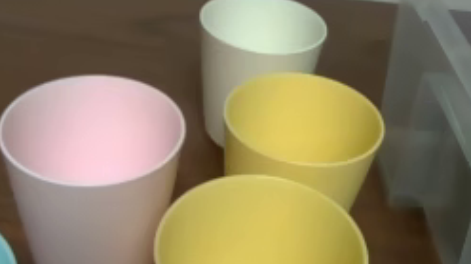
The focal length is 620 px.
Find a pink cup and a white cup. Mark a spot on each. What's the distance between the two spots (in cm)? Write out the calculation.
Pink cup: pixel (90, 130), depth: about 29.4 cm
White cup: pixel (263, 31), depth: about 39.0 cm
Offset in the image plane: about 9.8 cm
Depth offset = 39.0 - 29.4 = 9.6 cm
Total distance = sqrt(offset in the image plane^2 + depth offset^2) = sqrt(9.8^2 + 9.6^2) = 13.7 cm
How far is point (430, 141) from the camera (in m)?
0.338
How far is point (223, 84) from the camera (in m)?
0.350
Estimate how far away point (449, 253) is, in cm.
33.4
